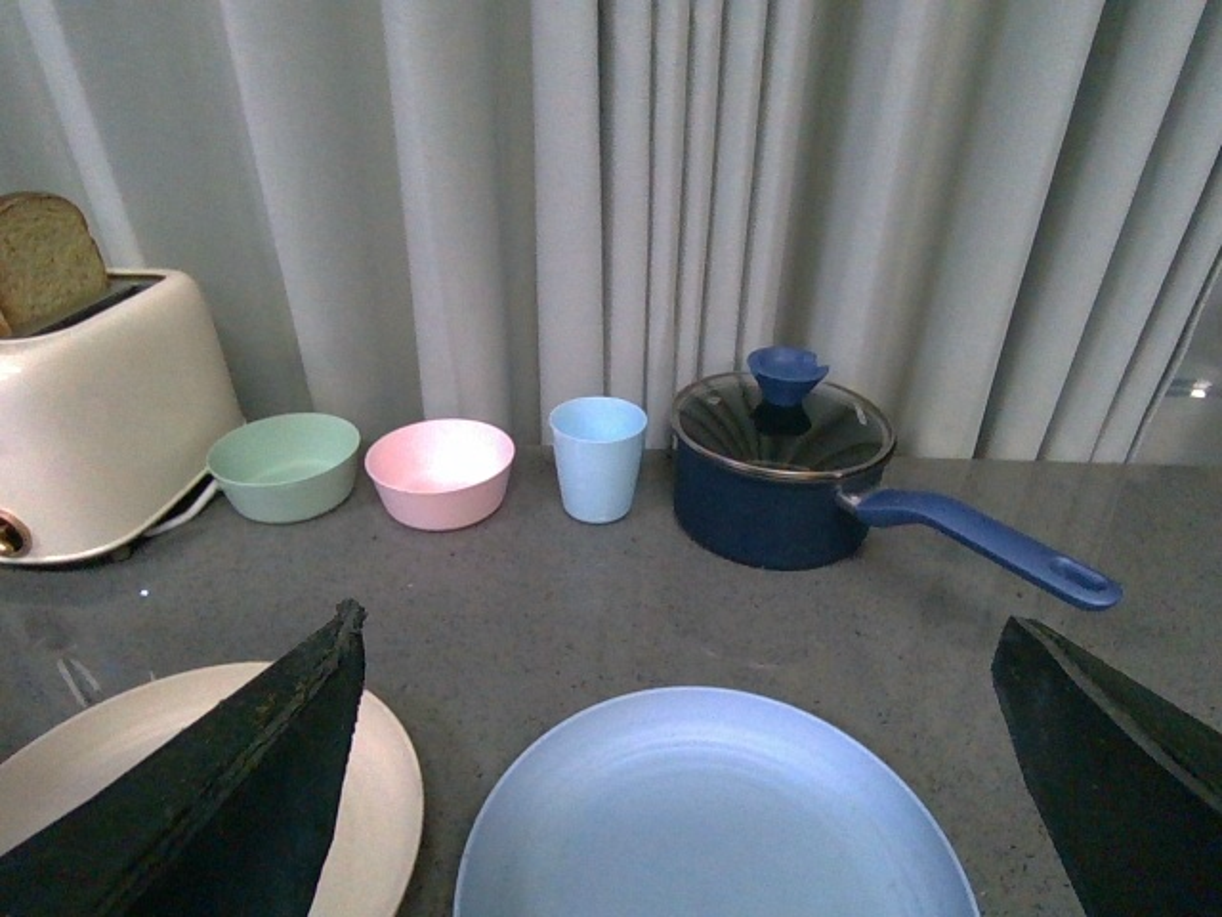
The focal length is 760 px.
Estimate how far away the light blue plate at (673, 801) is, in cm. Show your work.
True size ≈ 20.8 cm
Edges: (485, 802), (921, 802)
Size in the image = 921 - 485 = 436 px
Distance from the camera = focal length * true size / size in the image = 760 * 20.8 / 436 = 36.3 cm
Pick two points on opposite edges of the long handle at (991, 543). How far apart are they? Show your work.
True size ≈ 16.5 cm
Edges: (862, 493), (1121, 594)
Size in the image = sqrt((1121 - 862)^2 + (594 - 493)^2) = 278 px
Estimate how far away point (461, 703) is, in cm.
44.4
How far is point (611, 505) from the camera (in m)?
0.599
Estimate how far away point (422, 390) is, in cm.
70.0
